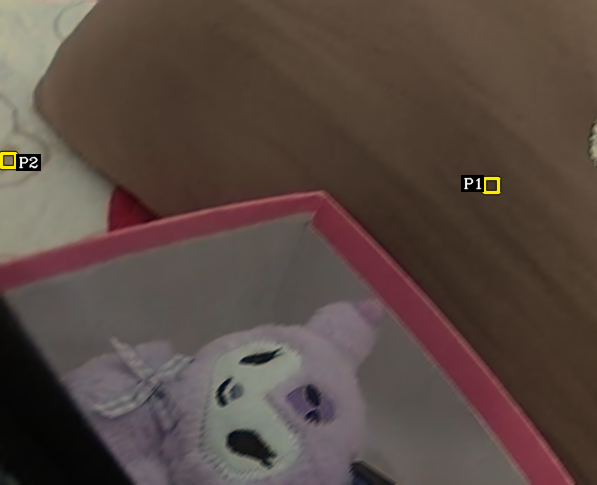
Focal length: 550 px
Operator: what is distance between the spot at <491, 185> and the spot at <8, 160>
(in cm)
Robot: about 32.3 cm
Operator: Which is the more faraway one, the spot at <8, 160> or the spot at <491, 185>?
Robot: the spot at <8, 160>
